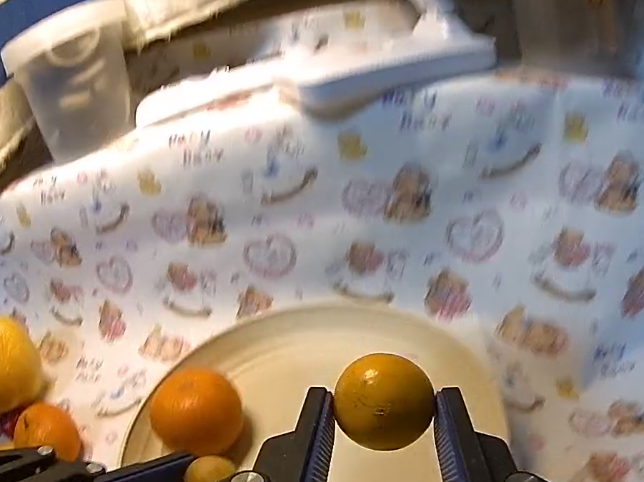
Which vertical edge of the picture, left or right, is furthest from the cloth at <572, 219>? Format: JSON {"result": "left"}
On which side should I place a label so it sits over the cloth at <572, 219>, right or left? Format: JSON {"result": "right"}
